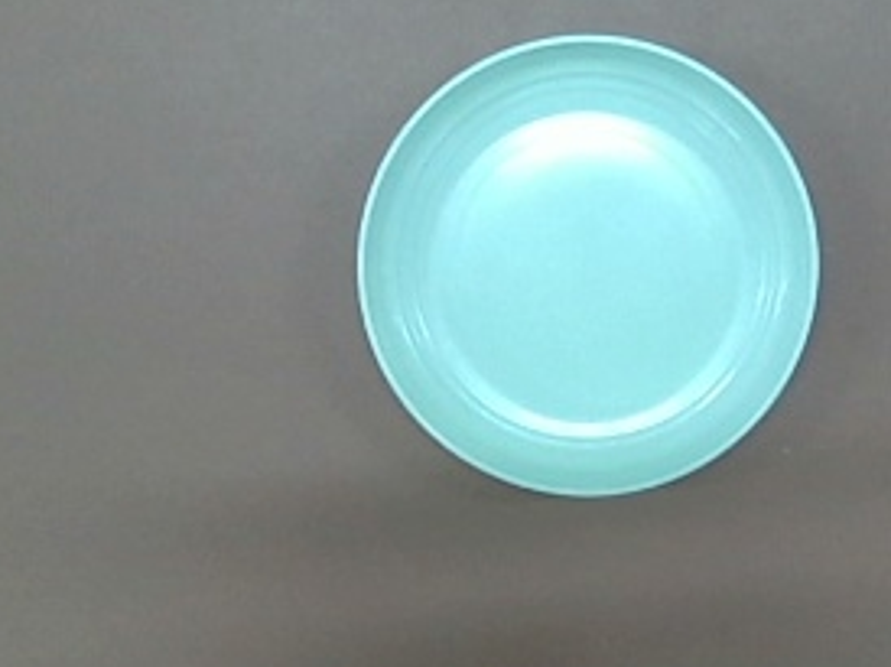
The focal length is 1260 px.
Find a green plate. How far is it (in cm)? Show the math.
Location: (586, 226)
Edge pixels: (359, 265), (817, 265)
Size in the image = 817 − 359 = 458 px
Physical size ≈ 19.6 cm
Distance = focal length × physical size / size in the image = 1260 × 19.6 / 458 = 53.9 cm
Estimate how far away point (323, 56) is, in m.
0.55
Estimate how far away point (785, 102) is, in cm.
55.3
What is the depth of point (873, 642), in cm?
59.0
